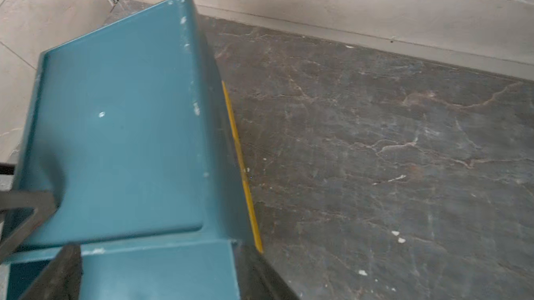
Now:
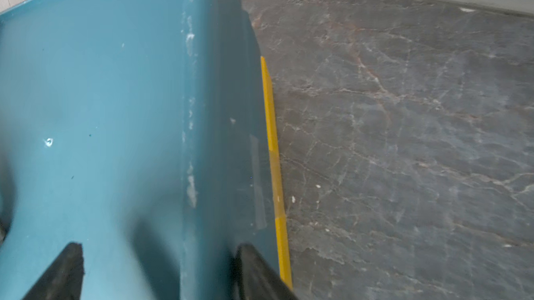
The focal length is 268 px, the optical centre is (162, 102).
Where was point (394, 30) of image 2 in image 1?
[310, 58]
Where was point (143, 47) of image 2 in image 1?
[158, 34]
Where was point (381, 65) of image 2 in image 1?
[302, 79]
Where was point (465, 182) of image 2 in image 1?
[351, 148]
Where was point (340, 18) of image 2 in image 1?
[278, 50]
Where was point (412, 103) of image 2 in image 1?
[321, 102]
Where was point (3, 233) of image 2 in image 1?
moved
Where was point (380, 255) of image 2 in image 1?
[304, 199]
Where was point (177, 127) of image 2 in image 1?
[176, 65]
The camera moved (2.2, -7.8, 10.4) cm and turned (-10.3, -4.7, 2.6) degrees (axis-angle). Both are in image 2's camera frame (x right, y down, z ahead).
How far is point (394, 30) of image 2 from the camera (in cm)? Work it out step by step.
Match in image 1: (310, 58)
Lens distortion: small
With the camera's turn undone = (310, 58) rotated by (10.3, 4.7, -2.6) degrees = (345, -5)
Parallax in x = 345 - 394 = -49 px
Pixels from centre = 345 - 162 = 183 px
Depth = (focal length * move right - pixels from centre * move ahead) / parallax = (268 * 2.2 - 183 * 10.4) / (-49) = (589.6 - 1903.2) / (-49) = -1313.6 / (-49) = 26.8 cm
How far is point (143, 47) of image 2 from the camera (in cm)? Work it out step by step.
Match in image 1: (158, 34)
Lens distortion: small
With the camera's turn undone = (158, 34) rotated by (10.3, 4.7, -2.6) degrees = (176, -21)
Parallax in y = -21 - 47 = -68 px
Pixels from centre = -21 - 102 = -123 px
Depth = (focal length * move down - pixels from centre * move ahead) / parallax = (268 * (-7.8) - (-123) * 10.4) / (-68) = (-2090.4 - (-1279.2)) / (-68) = -811.2 / (-68) = 11.9 cm
